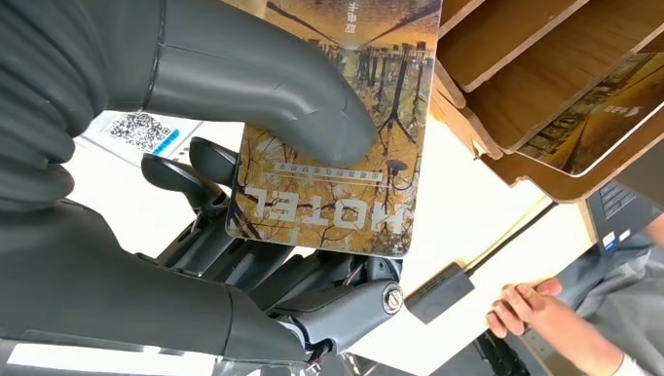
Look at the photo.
Input: Distance of the key card @ 350,174 relative to the spot at 98,198, in cm?
Output: 18.2 centimeters.
Input: Which of the spot at 544,262 and the spot at 582,158 is at the greater distance from the camera?
Output: The spot at 544,262.
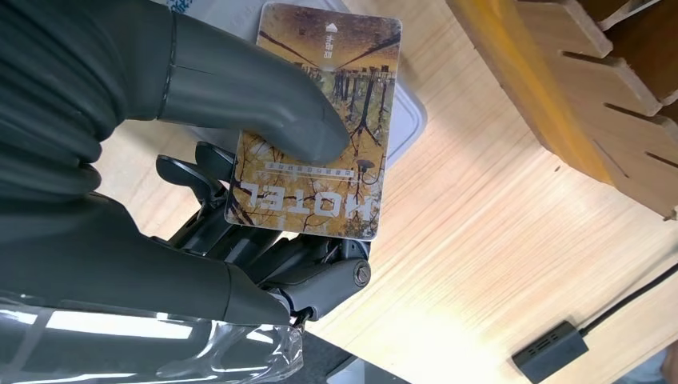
Input: Distance of the card @ 360,98 relative to the spot at 389,53, in cm?
Output: 2.0 centimeters.
Input: Which of the spot at 460,246 and the card @ 360,98 is at the greater distance from the camera?
Output: The spot at 460,246.
